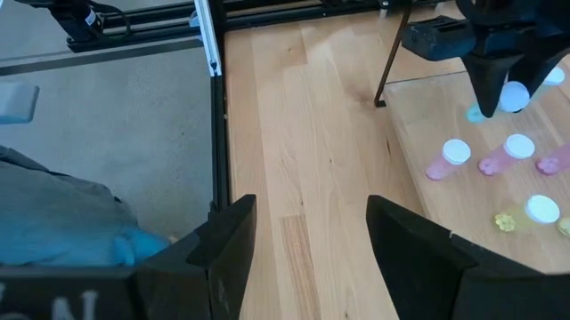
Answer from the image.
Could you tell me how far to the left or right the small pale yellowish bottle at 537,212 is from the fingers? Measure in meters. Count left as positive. -0.229
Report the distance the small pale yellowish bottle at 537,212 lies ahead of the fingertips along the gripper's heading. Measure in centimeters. 14.2
